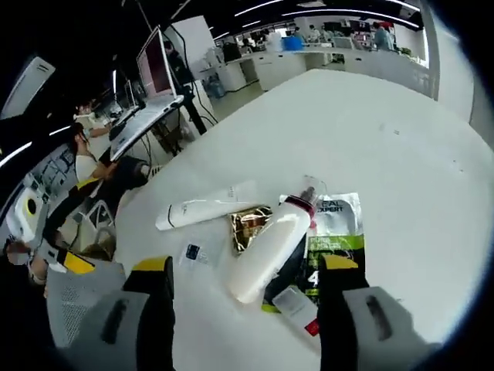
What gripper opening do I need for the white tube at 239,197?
Looks like 0.035 meters.
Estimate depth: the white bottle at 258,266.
0.144 meters, roughly.
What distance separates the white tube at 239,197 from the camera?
Depth: 0.245 meters.
